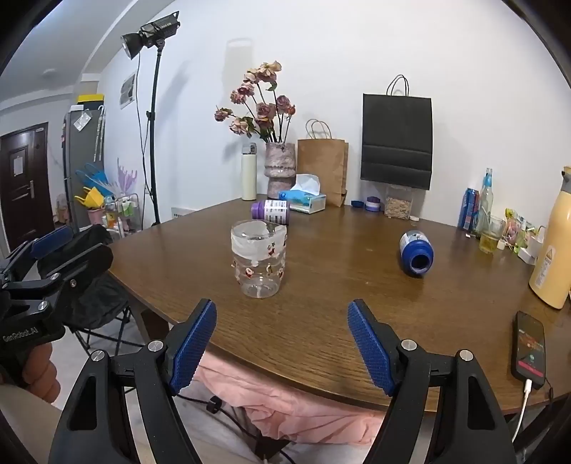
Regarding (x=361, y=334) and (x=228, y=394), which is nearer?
(x=361, y=334)

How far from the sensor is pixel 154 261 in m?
0.368

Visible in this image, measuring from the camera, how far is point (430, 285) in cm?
30.9

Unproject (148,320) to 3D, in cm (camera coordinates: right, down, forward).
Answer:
(-36.8, 21.5, 49.7)

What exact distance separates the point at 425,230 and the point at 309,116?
0.640m

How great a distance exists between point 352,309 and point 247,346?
145 mm

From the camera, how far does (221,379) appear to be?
10.56 inches

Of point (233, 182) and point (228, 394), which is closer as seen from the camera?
point (228, 394)

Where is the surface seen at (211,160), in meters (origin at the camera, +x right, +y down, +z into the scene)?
(-0.397, -0.461, 1.134)

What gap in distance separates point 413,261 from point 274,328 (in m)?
0.259

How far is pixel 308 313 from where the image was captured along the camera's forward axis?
10.22 inches

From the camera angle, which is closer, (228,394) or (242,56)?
(228,394)

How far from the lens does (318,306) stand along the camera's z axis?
27.2cm

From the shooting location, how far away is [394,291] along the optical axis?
0.977ft

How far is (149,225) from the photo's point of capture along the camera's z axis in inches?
64.79

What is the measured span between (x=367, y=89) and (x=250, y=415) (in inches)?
40.53

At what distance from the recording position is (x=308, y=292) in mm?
301

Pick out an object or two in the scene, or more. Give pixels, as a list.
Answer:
- phone (530, 348)
